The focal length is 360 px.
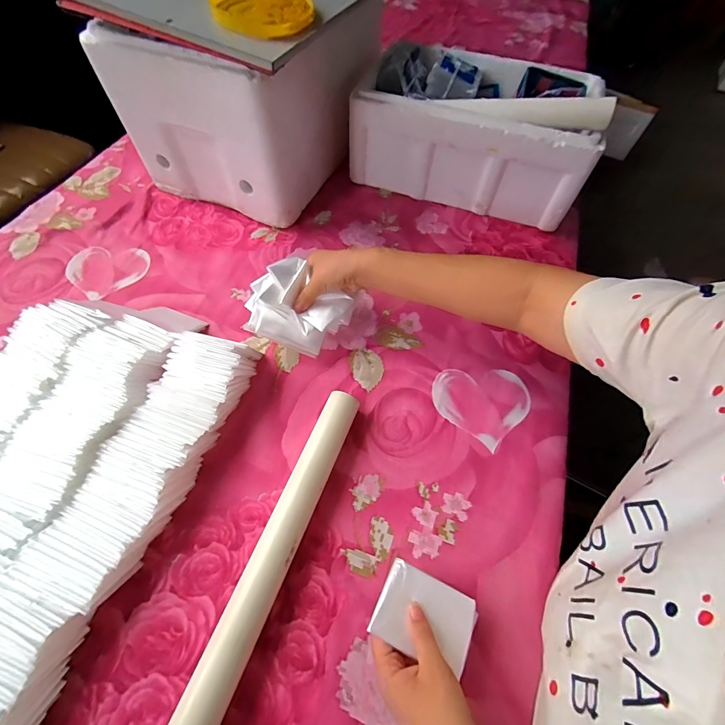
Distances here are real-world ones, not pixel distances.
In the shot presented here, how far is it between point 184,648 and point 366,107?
0.734 metres

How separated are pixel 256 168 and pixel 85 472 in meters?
0.452

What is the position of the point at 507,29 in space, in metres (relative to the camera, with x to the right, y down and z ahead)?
(0.458, -1.049, 1.132)

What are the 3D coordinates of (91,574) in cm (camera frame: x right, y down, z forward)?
(-25.0, 19.6, 33.2)

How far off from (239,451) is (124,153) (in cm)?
66.4

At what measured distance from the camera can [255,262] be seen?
1.927ft

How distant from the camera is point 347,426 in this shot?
43.7 cm

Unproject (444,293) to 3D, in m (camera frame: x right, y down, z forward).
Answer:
(0.092, -0.077, 0.403)

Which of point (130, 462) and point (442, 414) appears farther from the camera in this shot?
point (442, 414)

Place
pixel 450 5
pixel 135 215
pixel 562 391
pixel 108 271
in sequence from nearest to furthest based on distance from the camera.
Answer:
pixel 562 391, pixel 108 271, pixel 135 215, pixel 450 5

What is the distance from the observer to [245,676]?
0.333 metres

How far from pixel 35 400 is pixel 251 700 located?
0.381 meters

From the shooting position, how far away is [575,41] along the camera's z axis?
1.157 metres

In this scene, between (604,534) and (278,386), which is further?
(278,386)

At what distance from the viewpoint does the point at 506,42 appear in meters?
1.088

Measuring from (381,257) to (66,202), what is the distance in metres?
0.604

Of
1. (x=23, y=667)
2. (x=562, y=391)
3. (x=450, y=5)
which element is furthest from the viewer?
(x=450, y=5)

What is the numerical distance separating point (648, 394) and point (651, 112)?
2.174m

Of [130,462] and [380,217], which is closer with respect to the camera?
[130,462]

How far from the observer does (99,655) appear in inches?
13.21

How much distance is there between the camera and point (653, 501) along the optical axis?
233 millimetres

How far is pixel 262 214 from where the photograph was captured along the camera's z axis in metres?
0.607

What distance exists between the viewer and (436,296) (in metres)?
0.413
